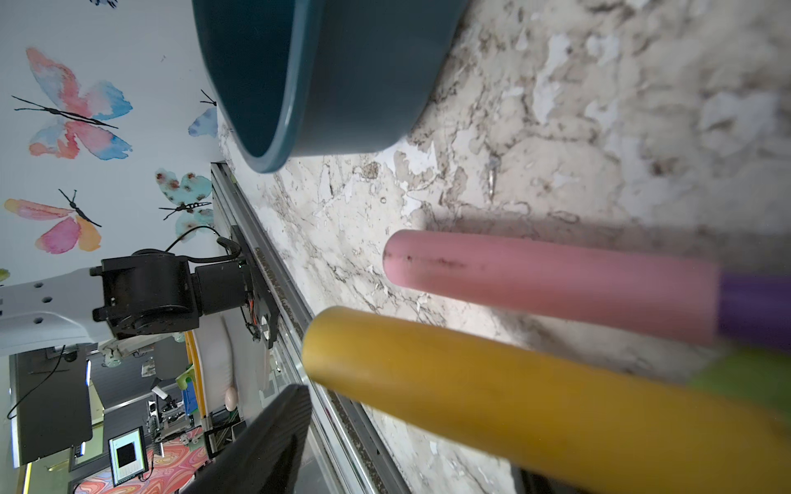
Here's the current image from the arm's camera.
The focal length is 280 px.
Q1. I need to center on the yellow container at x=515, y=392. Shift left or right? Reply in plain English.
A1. Hmm, right.

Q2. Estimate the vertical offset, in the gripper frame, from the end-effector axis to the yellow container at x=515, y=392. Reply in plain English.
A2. That's 3.3 centimetres up, gripper frame.

